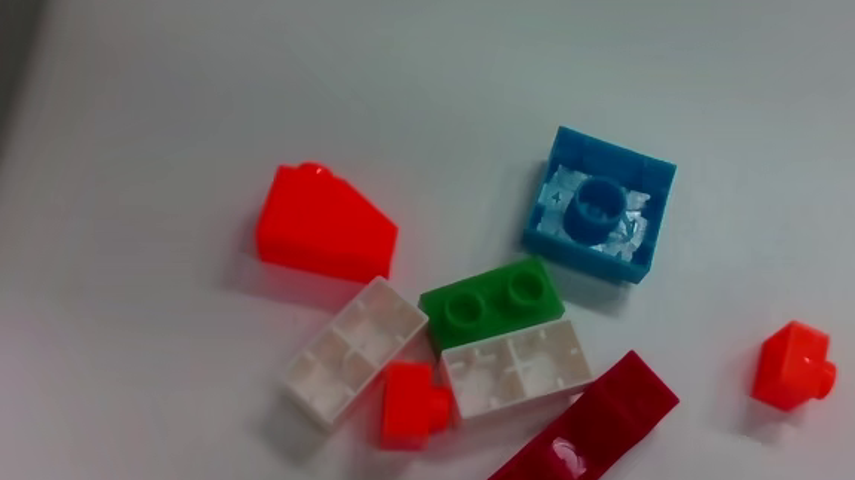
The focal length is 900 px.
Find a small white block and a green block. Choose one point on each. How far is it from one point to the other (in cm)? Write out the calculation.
Small white block: at (378, 323), depth ≈ 19.8 cm
Green block: at (513, 296), depth ≈ 20.2 cm
Offset in the image plane ≈ 3.0 cm
Depth offset = 20.2 − 19.8 = 0.4 cm
Total distance = √(offset in the image plane² + depth offset²) = √(3.0² + 0.4²) = 3.0 cm
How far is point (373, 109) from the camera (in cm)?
23.6
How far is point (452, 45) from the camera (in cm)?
24.9
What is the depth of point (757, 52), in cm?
26.1
